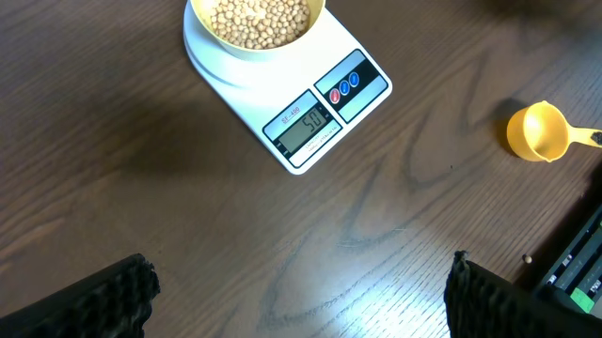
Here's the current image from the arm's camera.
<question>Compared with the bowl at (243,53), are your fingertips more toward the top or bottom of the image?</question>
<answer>bottom</answer>
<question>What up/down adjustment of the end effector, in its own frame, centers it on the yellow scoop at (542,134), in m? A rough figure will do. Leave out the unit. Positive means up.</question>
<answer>-0.05</answer>
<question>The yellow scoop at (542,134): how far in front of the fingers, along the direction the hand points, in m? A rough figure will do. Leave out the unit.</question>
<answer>0.26</answer>
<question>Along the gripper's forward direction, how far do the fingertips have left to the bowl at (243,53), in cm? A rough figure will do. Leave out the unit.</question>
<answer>22</answer>
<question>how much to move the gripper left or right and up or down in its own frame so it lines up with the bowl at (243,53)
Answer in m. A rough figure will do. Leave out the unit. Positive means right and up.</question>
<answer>-0.05, 0.05</answer>
